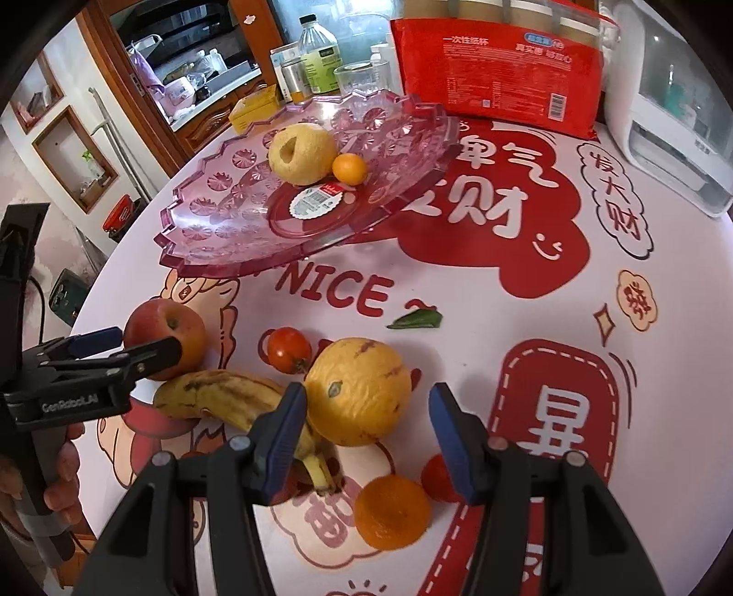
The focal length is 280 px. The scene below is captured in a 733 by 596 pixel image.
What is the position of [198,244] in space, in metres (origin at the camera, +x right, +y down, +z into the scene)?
(-0.135, -0.056, 0.188)

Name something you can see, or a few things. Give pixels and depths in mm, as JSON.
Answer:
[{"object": "banana", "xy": [220, 396], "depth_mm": 144}, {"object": "big yellow citrus", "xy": [359, 389], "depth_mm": 113}, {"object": "mandarin", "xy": [391, 511], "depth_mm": 101}, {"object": "tomato", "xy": [288, 348], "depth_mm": 164}]

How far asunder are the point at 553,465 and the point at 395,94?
12.75 inches

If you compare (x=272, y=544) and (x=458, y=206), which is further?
(x=458, y=206)

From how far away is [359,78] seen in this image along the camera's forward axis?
351 millimetres

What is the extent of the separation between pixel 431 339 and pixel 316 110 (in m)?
0.296

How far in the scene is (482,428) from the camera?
0.084m

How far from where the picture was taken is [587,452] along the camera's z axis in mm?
115

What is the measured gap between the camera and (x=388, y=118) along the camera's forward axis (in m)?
0.239

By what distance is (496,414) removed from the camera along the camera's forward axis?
0.142 meters

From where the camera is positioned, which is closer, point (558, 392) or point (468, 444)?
point (468, 444)

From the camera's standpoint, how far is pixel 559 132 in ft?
0.852

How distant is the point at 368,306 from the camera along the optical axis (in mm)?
192

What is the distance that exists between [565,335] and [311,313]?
0.586ft

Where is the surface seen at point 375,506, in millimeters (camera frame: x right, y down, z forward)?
(4, 86, 104)

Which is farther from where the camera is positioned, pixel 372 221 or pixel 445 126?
pixel 445 126

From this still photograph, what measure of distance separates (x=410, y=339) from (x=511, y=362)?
0.217 ft

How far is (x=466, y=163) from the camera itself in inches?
9.87
